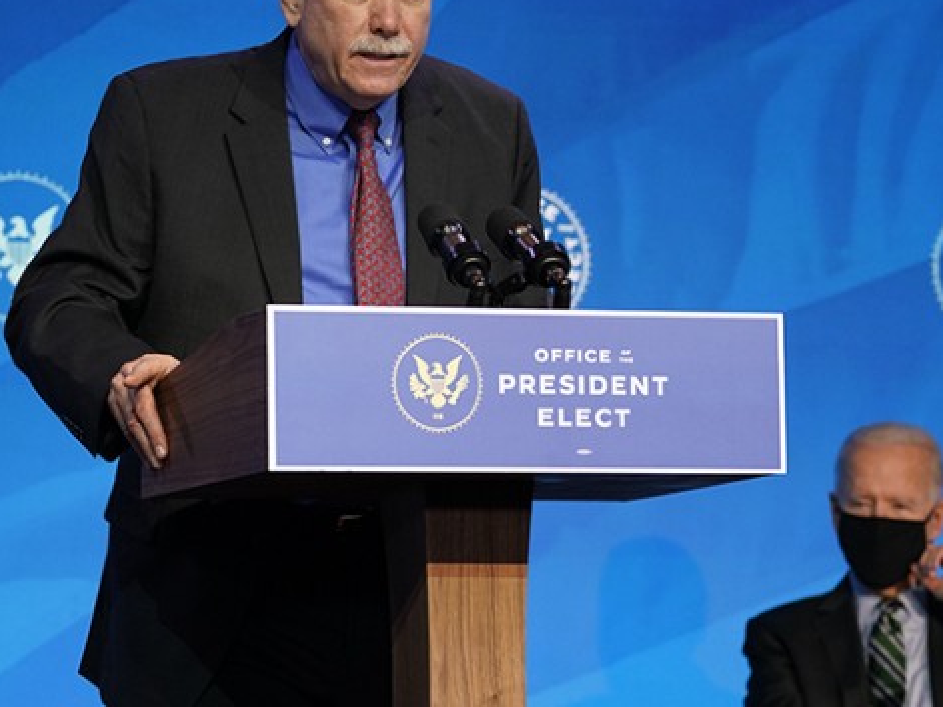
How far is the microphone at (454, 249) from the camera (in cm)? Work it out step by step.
Opposite edges: (424, 209), (484, 289)
Real span parallel to the image plane ~ 10.1 cm
Span in pixels = sqrt((484 - 424)**2 + (289 - 209)**2) = 100 px
Focal length ~ 4470 px
Distance from the camera = focal length * real span / span in pixels = 4470 * 10.1 / 100 = 451.5 cm
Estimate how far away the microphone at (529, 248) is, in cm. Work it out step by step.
Opposite edges: (497, 210), (567, 287)
Real span parallel to the image plane ~ 10.6 cm
Span in pixels = sqrt((567 - 497)**2 + (287 - 210)**2) = 104 px
Distance from the camera = focal length * real span / span in pixels = 4470 * 10.6 / 104 = 455.6 cm
